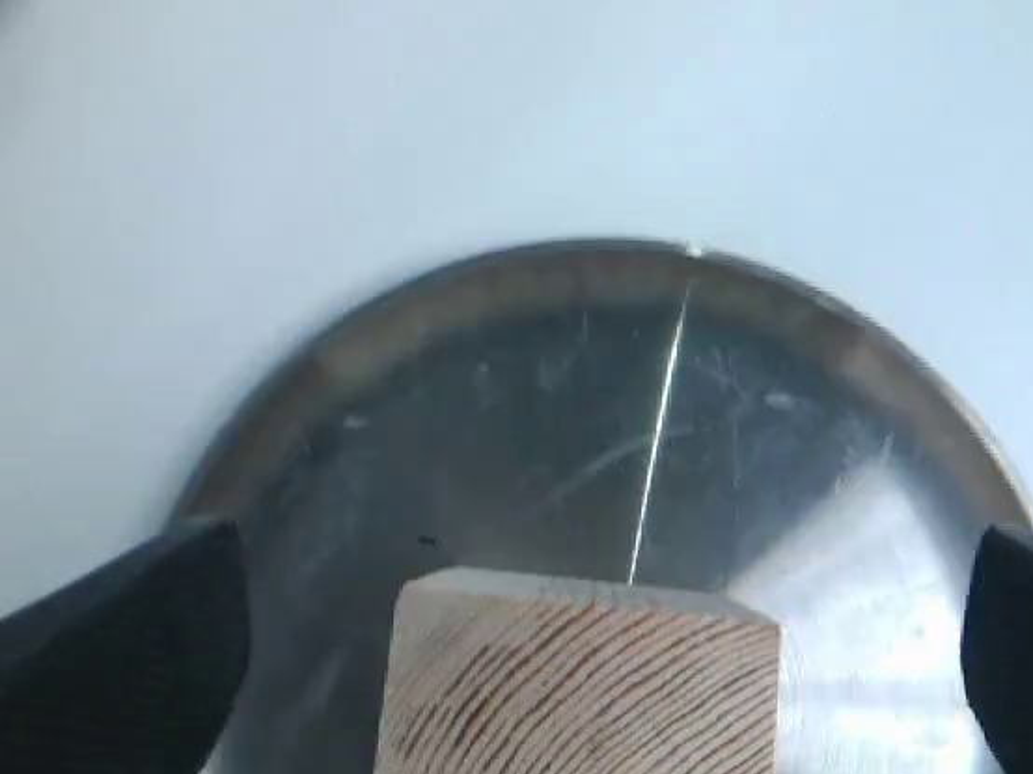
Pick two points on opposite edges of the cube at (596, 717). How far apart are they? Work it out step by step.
Real span ≈ 8.1 cm
Endpoints: (381, 717), (780, 717)
Apparent span = 780 - 381 = 399 px
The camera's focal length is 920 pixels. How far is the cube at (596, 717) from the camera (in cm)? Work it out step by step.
Distance = focal length * real span / apparent span = 920 * 8.1 / 399 = 18.7 cm
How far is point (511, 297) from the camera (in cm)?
27.7
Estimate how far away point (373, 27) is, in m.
0.290
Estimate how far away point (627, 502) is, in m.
0.272
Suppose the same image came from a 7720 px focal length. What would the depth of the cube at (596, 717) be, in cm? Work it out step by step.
Distance = focal length * real span / apparent span = 7720 * 8.1 / 399 = 156.7 cm
